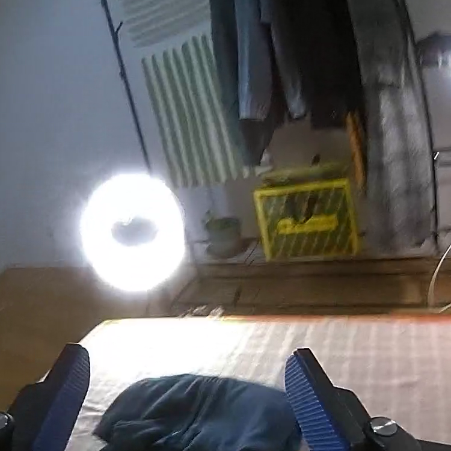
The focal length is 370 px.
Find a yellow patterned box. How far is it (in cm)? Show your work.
Pixel: (308, 222)
Edge pixels: (301, 166), (311, 258)
Span in pixels = √((311 - 301)² + (258 - 166)²) = 93 px
Real span ≈ 33.1 cm
Distance from the camera = focal length × real span / span in pixels = 370 × 33.1 / 93 = 131.7 cm
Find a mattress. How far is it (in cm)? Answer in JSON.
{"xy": [449, 374], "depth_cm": 51.7}
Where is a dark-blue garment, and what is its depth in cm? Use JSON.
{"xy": [202, 435], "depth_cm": 49.5}
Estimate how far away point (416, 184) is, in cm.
93.4
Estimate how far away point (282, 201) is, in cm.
123.1
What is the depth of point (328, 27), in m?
0.80
